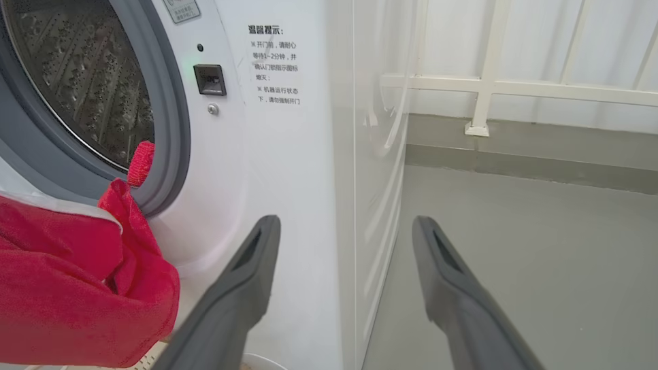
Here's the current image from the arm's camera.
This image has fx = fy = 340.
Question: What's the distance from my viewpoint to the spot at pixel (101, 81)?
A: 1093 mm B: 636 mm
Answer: B

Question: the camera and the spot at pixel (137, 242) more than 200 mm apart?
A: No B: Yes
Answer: B

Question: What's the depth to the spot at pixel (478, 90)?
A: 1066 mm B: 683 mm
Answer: A

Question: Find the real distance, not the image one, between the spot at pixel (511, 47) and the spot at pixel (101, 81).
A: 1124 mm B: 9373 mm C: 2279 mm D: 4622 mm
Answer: A

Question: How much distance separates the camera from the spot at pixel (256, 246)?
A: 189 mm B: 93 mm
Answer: B

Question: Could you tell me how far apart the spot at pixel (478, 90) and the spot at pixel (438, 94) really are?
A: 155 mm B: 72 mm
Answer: A

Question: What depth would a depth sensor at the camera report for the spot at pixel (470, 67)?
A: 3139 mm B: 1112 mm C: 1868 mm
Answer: B

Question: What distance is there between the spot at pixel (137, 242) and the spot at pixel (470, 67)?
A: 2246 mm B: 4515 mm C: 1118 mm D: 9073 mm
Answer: C

